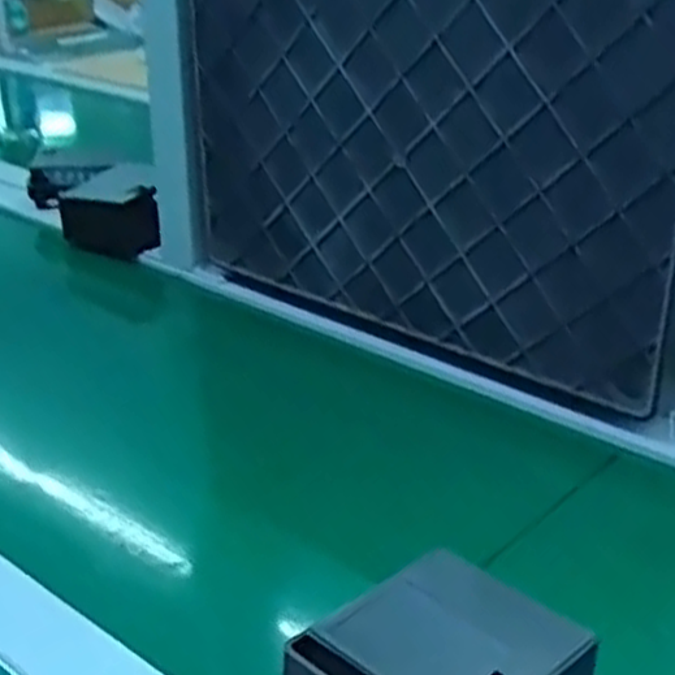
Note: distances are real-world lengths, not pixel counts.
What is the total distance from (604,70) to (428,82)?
109 mm

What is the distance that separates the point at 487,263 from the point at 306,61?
0.190 m

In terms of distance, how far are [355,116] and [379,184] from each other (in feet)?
0.157

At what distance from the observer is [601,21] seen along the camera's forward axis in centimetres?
52.6

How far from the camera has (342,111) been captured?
0.650 metres

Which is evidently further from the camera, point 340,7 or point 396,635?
point 340,7

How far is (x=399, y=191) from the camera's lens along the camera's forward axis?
667mm

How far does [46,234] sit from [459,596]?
0.721 m

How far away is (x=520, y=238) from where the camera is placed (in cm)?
60.7

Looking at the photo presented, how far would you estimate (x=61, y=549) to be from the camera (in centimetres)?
136.3

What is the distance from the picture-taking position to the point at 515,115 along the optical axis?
59.7cm

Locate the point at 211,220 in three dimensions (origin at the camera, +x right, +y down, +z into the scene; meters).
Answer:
(-0.099, -0.092, 0.801)

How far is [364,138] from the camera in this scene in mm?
664

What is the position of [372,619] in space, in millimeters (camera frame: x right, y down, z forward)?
(14, 114, 403)

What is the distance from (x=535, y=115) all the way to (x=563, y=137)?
0.076ft

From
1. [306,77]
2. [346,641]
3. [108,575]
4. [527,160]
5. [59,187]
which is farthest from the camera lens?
[108,575]

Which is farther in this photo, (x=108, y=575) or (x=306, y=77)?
(x=108, y=575)

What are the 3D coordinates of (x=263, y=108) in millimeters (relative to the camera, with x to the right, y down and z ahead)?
(-53, -164, 734)

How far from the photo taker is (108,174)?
939 millimetres

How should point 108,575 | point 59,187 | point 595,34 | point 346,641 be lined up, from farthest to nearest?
point 108,575
point 59,187
point 595,34
point 346,641

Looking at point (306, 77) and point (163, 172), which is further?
point (163, 172)

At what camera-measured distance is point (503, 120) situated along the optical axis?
0.600 metres

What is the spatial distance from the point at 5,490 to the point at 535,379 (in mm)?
800
